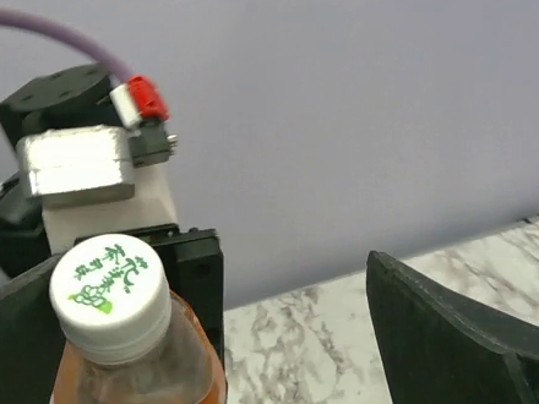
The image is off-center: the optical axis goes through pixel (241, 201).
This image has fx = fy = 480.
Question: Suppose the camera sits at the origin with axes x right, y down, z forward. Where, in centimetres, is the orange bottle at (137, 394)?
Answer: (-3.1, 5.7, 14.2)

